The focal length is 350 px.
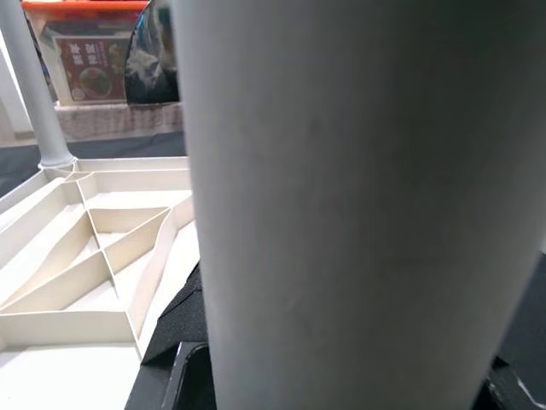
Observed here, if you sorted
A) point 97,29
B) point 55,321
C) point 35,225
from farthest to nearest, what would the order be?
point 97,29
point 35,225
point 55,321

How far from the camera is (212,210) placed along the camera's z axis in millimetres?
52

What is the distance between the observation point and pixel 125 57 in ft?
3.020

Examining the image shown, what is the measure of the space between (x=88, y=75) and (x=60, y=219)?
2.151ft

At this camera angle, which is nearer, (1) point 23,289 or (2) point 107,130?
(1) point 23,289

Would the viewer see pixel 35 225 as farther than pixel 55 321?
Yes

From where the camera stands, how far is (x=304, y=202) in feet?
0.147

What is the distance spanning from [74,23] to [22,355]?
2.907ft

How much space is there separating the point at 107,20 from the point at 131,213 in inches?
28.75

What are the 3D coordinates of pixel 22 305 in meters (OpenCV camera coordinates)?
(-0.200, 0.084, 0.273)

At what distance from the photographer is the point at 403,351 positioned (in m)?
0.052

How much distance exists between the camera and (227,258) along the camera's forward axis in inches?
2.09

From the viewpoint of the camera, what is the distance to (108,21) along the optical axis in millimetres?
881

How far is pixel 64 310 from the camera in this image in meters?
0.290

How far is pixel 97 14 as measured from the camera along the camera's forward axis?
869 mm

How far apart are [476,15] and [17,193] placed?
21.00 inches

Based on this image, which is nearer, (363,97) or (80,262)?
(363,97)

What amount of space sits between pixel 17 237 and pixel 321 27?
44.8 cm

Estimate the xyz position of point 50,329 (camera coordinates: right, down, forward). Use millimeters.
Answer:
(-173, 101, 267)

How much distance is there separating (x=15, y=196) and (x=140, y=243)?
0.213 meters

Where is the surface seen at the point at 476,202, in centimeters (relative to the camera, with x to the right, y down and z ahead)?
(2.6, 0.0, 4.4)

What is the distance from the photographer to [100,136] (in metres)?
0.960

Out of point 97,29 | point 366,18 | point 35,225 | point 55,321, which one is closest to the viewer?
point 366,18
